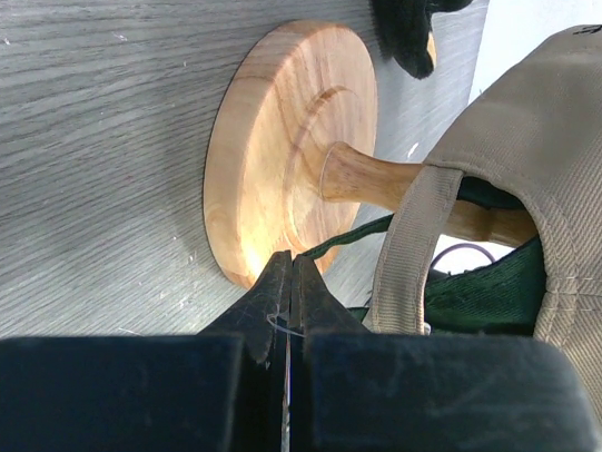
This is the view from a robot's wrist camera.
Question: Tell me the distance between the camera and the spot at 208,6.
(A) 16 cm
(B) 35 cm
(C) 8 cm
Answer: (A) 16 cm

Question: Tell me the distance between the camera and the spot at 98,291.
(A) 16 cm
(B) 28 cm
(C) 49 cm
Answer: (A) 16 cm

Question: Tell me the distance between the camera and the stand seen at 273,155.
(A) 9 cm
(B) 20 cm
Answer: (B) 20 cm

Question: Tell me the distance between the camera and the spot at 167,169.
(A) 17 cm
(B) 11 cm
Answer: (A) 17 cm

